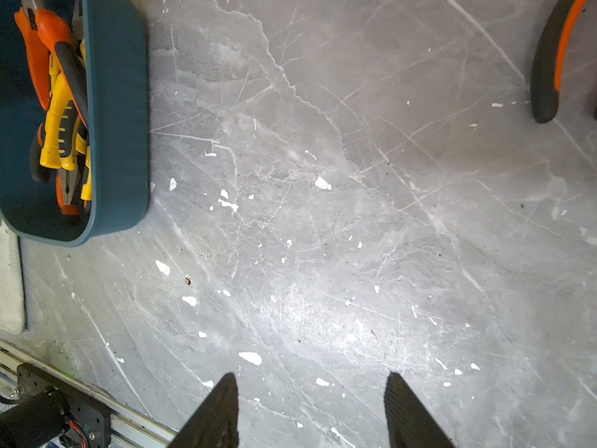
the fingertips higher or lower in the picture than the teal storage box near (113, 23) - Lower.
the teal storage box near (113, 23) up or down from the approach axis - Up.
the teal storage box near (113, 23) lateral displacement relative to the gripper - Left: 7 in.
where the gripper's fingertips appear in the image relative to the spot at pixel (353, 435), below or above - Above.
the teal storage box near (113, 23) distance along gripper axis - 9 in.
